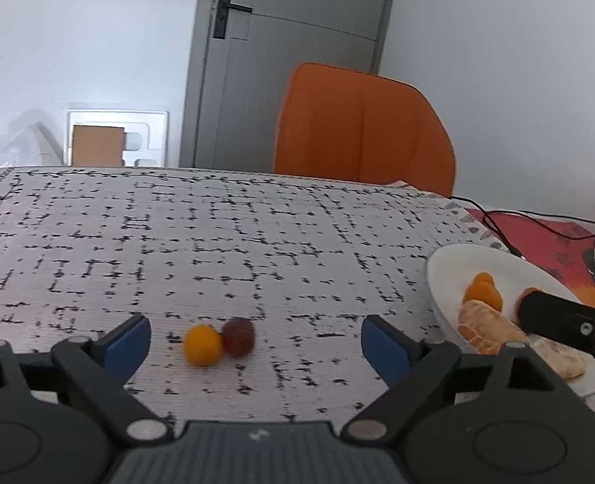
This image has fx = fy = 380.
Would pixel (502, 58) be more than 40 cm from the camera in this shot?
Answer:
yes
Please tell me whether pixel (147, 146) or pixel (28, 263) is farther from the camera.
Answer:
pixel (147, 146)
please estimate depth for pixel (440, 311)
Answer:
25.0 cm
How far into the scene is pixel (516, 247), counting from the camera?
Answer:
49.6 cm
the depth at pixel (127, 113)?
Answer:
142.0 cm
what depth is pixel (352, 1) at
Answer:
144.5 cm
